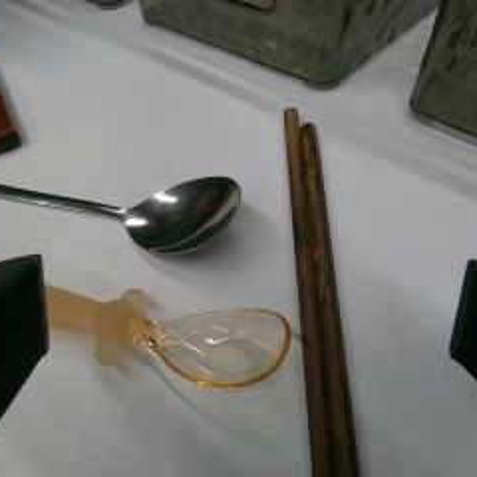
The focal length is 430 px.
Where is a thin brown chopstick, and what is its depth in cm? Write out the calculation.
Location: (322, 344)
Edge pixels: (298, 295), (337, 290)
Size in pixels = sqrt((337 - 298)^2 + (295 - 290)^2) = 39 px
Real size ≈ 1.3 cm
Depth = focal length * real size / size in pixels = 430 * 1.3 / 39 = 14.3 cm
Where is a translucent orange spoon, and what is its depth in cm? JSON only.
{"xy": [223, 348], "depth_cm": 13.4}
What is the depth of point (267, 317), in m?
0.140
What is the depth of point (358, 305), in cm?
14.2
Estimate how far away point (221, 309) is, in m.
0.145
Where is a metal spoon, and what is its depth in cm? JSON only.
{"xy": [185, 213], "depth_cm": 15.4}
